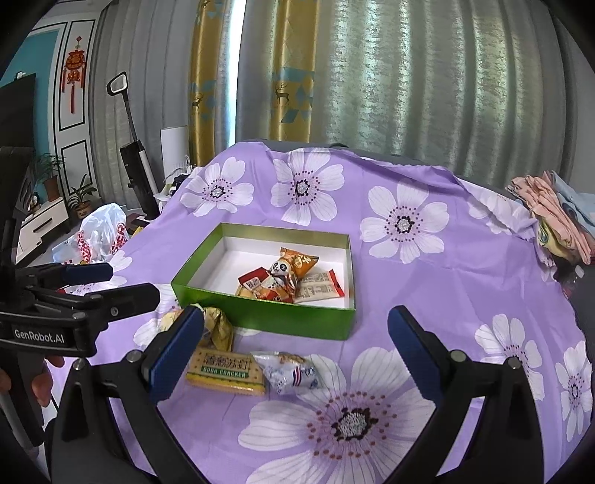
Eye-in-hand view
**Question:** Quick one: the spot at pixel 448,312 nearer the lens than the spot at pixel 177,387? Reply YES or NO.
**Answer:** NO

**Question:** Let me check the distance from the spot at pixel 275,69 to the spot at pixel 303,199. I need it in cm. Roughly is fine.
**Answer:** 75 cm

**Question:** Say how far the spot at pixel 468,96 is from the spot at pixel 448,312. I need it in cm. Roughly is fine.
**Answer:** 96 cm

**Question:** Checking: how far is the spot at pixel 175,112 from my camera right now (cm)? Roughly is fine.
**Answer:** 110 cm

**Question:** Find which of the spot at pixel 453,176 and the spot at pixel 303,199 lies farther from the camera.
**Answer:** the spot at pixel 303,199

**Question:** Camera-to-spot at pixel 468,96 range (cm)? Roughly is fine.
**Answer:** 64 cm

